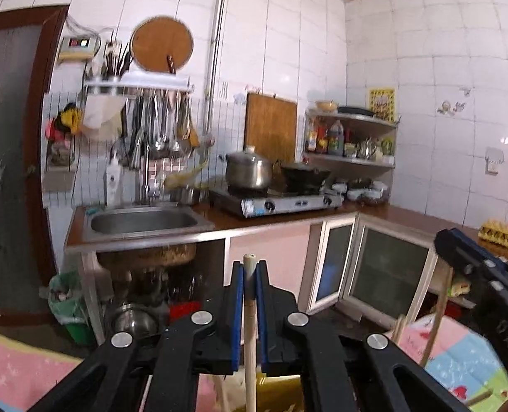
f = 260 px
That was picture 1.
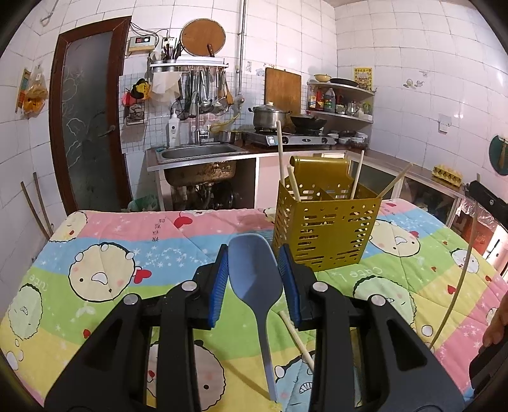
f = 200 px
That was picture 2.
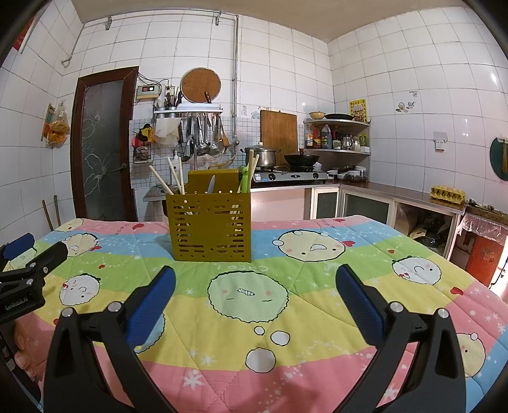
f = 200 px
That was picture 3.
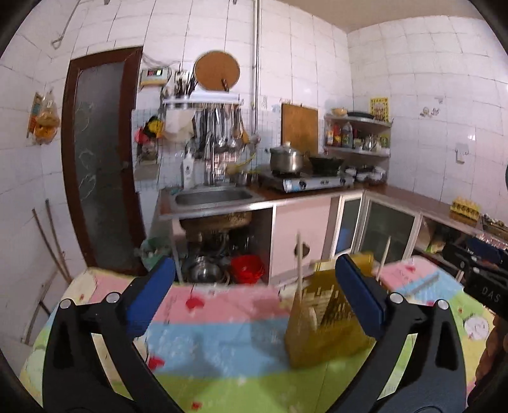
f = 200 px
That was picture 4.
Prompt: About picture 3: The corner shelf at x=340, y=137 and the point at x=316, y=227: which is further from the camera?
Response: The corner shelf at x=340, y=137 is farther.

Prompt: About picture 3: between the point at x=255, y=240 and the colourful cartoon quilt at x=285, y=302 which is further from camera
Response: That's the point at x=255, y=240.

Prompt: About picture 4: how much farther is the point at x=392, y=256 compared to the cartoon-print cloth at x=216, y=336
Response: It's 97.6 cm deeper.

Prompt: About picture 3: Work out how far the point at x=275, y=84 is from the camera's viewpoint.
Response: Maybe 176.2 cm.

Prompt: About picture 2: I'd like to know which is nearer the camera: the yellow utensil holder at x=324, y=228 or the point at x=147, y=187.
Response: The yellow utensil holder at x=324, y=228 is nearer.

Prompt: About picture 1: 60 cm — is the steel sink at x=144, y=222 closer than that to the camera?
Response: no

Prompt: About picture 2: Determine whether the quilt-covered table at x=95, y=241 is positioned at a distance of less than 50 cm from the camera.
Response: yes

